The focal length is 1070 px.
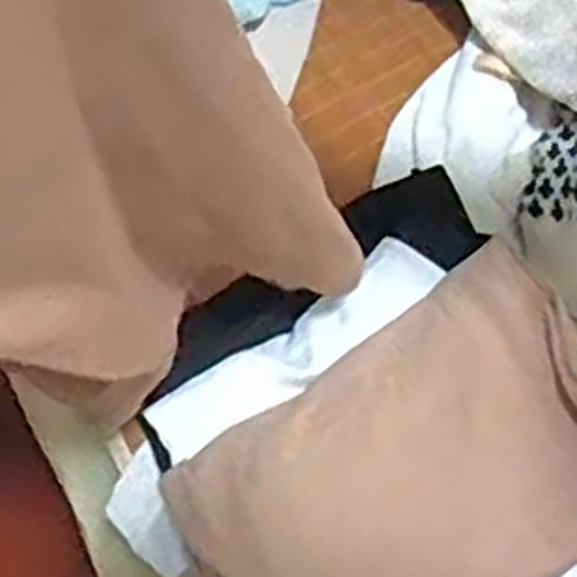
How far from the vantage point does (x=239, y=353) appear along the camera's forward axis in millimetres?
669

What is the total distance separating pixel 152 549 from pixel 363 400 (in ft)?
0.50

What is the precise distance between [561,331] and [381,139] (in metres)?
0.22

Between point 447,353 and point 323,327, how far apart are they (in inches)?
3.11

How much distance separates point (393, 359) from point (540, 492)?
0.380 feet

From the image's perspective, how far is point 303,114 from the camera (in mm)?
792

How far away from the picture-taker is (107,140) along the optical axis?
398 mm

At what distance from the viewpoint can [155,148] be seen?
1.342ft

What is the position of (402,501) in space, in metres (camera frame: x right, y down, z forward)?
(0.063, 0.116, 0.602)

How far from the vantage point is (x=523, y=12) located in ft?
2.42

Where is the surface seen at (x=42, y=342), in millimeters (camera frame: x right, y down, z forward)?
(-97, 20, 429)

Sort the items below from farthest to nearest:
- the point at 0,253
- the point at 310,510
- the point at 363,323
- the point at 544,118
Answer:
the point at 544,118
the point at 363,323
the point at 310,510
the point at 0,253

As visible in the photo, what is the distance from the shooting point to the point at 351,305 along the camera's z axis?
2.209 ft

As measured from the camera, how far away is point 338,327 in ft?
2.19

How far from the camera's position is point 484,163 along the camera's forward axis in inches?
29.12

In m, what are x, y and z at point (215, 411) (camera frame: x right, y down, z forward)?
(-0.043, 0.072, 0.652)

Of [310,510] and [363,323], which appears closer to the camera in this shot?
[310,510]

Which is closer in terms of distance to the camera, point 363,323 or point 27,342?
point 27,342

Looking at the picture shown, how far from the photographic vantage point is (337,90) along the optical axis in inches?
31.43

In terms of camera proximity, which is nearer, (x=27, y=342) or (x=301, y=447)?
(x=27, y=342)

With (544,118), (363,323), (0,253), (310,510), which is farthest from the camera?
(544,118)

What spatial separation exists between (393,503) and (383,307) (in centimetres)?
12.4

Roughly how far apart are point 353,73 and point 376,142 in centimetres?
6.9
